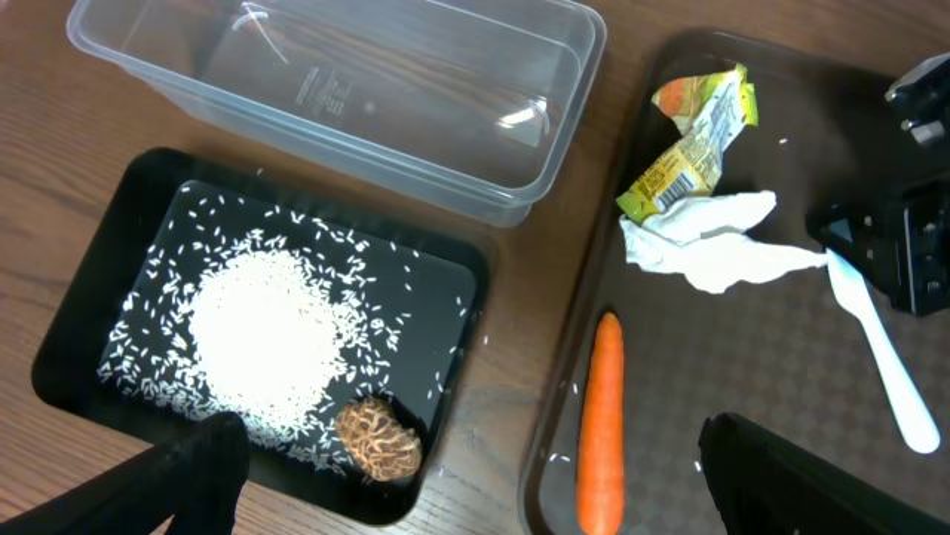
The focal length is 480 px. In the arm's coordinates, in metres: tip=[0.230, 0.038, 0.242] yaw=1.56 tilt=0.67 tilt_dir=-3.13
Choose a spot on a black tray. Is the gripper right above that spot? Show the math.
Black tray: pixel (89, 318)
Where the gripper would land: (481, 390)
Offset right in the image: about -0.281 m
Offset up in the image: about 0.046 m
Image right, in the arm's axes = (cos(yaw), sin(yaw)) = (cos(1.56), sin(1.56)) = (0.011, 1.000)
Image up, in the arm's axes = (-sin(yaw), cos(yaw)) = (-1.000, 0.011)
Move = offset right * image right + offset up * image up = -0.281 * (0.011, 1.000) + 0.046 * (-1.000, 0.011) = (-0.049, -0.280) m
Goal = tip + move = (0.230, 0.038) + (-0.049, -0.280) = (0.181, -0.242) m
Length of the move = sqrt((-0.049)^2 + (-0.280)^2) = 0.284 m
Lined up (within 0.02 m)? 0.284 >= 0.02, so no
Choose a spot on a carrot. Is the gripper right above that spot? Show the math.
Carrot: pixel (601, 424)
Where the gripper would land: (481, 390)
Offset right in the image: about 0.079 m
Offset up in the image: about -0.019 m
Image right, in the arm's axes = (cos(yaw), sin(yaw)) = (cos(1.56), sin(1.56)) = (0.011, 1.000)
Image up, in the arm's axes = (-sin(yaw), cos(yaw)) = (-1.000, 0.011)
Move = offset right * image right + offset up * image up = 0.079 * (0.011, 1.000) + (-0.019) * (-1.000, 0.011) = (0.020, 0.079) m
Goal = tip + move = (0.230, 0.038) + (0.020, 0.079) = (0.250, 0.117) m
Length of the move = sqrt(0.020^2 + 0.079^2) = 0.081 m
Lined up (within 0.02 m)? 0.081 >= 0.02, so no
